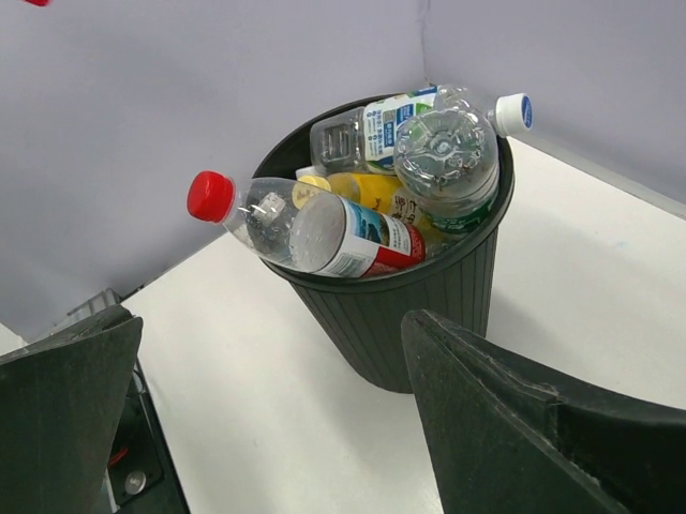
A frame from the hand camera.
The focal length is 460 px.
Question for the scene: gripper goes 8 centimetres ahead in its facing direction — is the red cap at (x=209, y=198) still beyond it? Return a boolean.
true
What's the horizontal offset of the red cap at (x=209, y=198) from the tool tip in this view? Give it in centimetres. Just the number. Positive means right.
-4.0
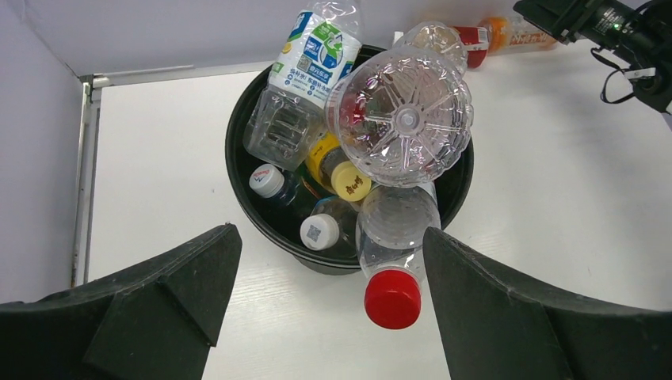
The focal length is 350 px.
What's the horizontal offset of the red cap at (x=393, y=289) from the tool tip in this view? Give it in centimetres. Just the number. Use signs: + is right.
3.3
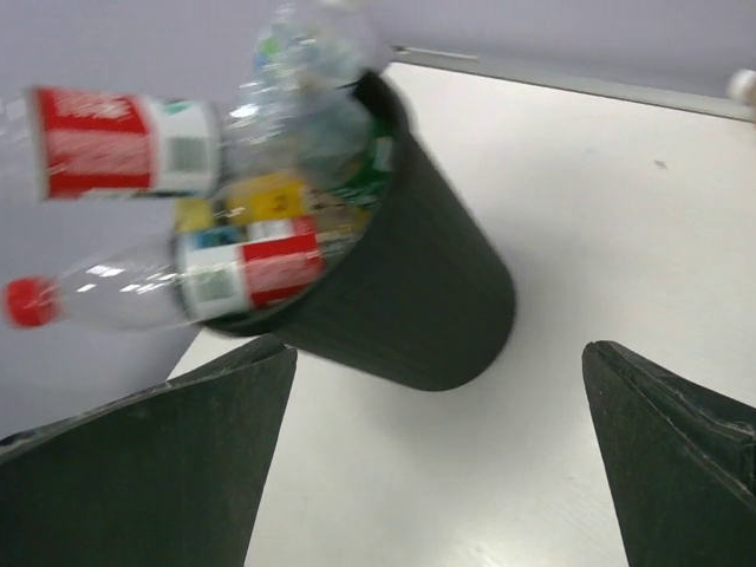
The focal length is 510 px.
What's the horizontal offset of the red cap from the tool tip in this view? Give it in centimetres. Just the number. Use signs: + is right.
-25.1
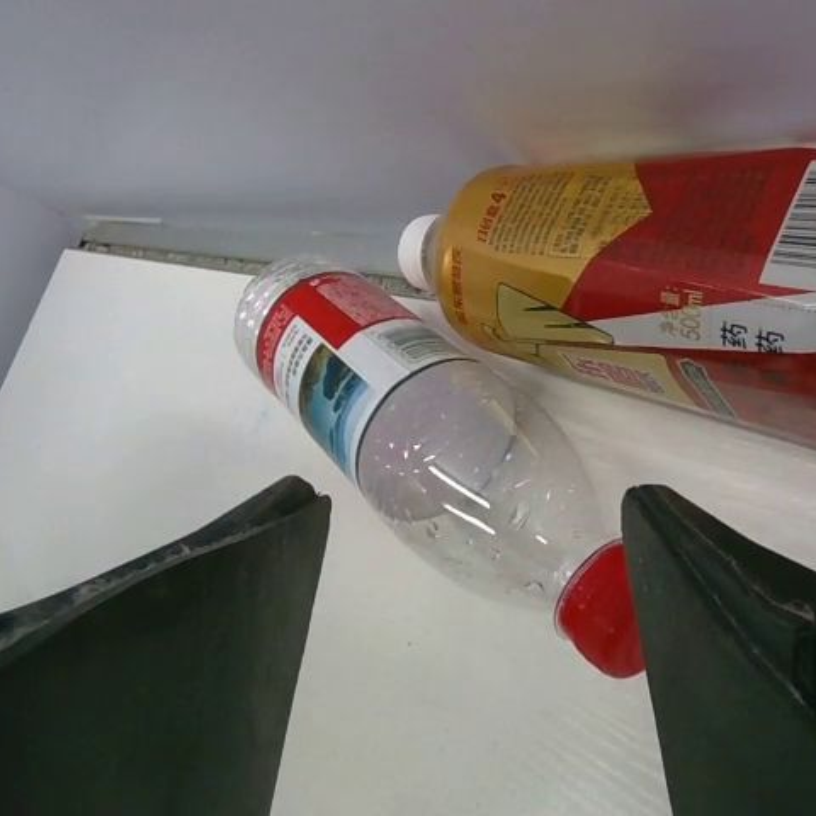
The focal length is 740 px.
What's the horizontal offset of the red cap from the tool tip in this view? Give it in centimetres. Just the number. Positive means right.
3.0
